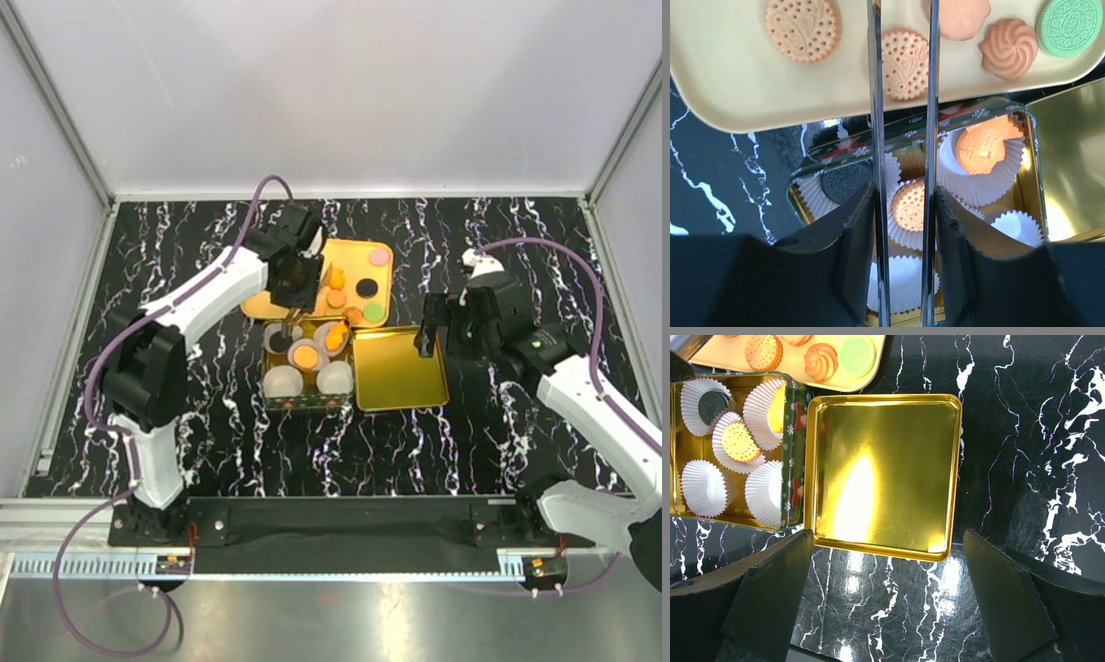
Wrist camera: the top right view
In the comparison of the cream tray seen at (715, 70) and the black cookie seen at (845, 182), the gripper's nearest is the black cookie.
Taken left-right from the claw, the swirl seen at (1009, 48) is located 0.070 meters to the right.
The gripper's remaining advance to be level with the swirl seen at (1009, 48) is 0.104 meters.
